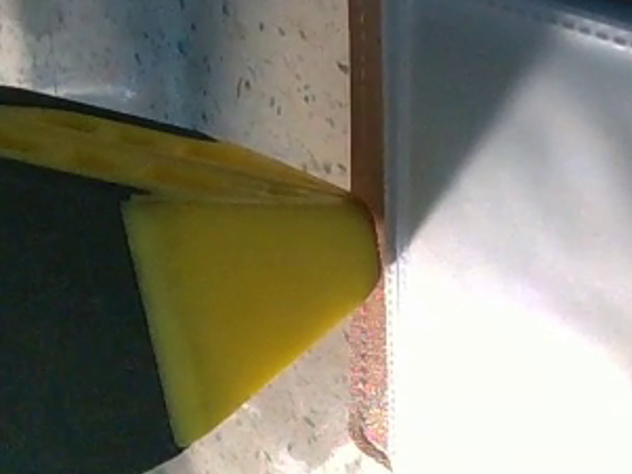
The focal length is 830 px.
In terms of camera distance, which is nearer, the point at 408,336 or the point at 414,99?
the point at 414,99

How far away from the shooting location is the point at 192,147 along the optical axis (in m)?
0.14

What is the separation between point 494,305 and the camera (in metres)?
0.11

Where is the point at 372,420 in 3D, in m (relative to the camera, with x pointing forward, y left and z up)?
(0.174, -0.012, -0.039)

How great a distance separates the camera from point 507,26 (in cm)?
9.4

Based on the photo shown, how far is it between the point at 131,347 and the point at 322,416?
9.4cm

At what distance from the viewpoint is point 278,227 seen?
117mm

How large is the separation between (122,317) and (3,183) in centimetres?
2.1

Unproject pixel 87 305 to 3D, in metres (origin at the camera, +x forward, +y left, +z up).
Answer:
(0.108, 0.028, -0.008)

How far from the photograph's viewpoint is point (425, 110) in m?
0.11

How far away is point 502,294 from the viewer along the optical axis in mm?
109

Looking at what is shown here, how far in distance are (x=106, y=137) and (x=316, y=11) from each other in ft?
0.13

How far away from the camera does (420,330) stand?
12.9 centimetres

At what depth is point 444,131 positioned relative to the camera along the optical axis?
109 mm

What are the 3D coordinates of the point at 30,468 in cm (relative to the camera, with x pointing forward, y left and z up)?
(11.4, 3.7, -3.0)

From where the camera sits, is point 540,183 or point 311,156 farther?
point 311,156

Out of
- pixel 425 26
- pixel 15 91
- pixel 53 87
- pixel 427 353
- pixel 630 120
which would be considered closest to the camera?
pixel 630 120

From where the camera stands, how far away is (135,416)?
0.11 meters

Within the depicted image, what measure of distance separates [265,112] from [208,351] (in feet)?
0.23

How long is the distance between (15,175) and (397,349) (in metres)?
0.06

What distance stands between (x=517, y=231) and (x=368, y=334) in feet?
0.21

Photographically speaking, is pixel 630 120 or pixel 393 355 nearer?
pixel 630 120

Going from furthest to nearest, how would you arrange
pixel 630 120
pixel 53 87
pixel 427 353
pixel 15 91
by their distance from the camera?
pixel 53 87 → pixel 15 91 → pixel 427 353 → pixel 630 120
